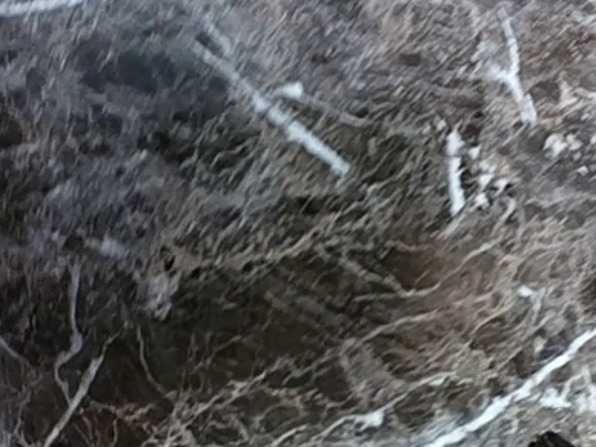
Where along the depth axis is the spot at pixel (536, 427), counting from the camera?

It's about 219 mm away.

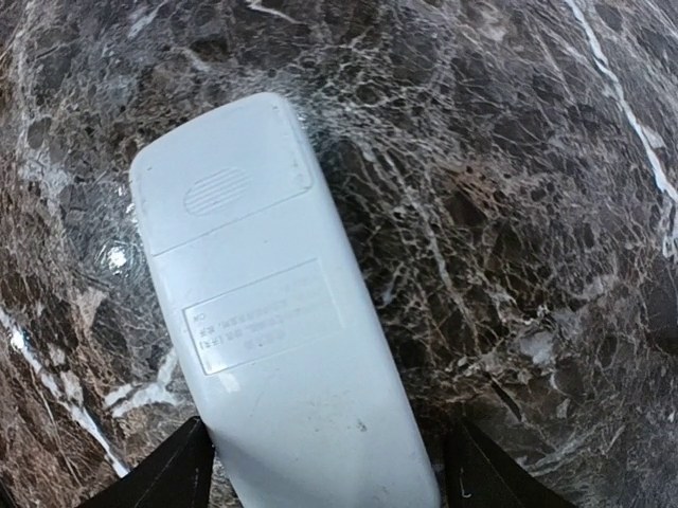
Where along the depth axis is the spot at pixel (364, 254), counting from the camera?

It's about 103 mm away.

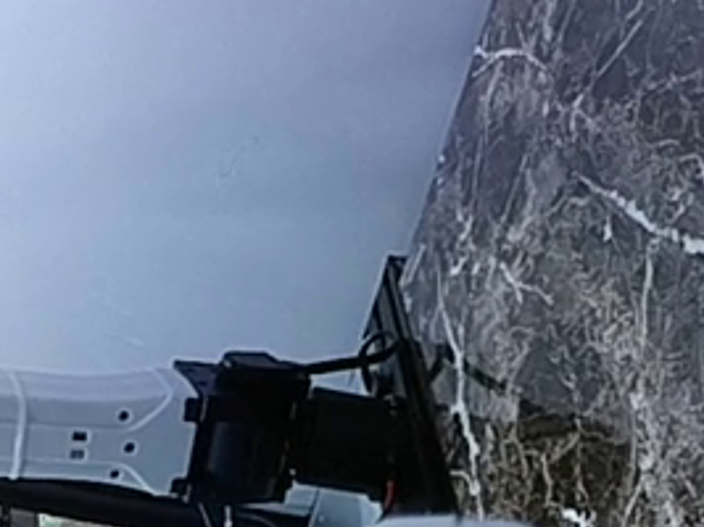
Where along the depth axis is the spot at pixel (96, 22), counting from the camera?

It's about 645 mm away.

